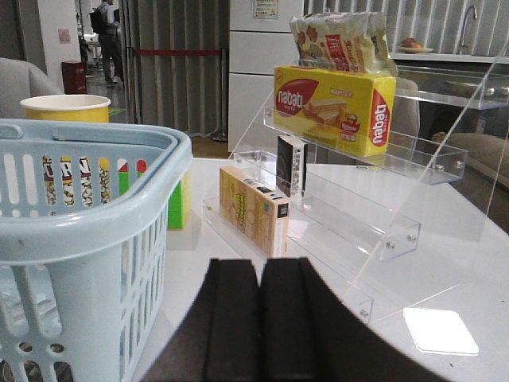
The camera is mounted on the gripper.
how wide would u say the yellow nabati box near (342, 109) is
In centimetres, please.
9.3 cm

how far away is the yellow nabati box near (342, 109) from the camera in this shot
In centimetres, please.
47.4 cm

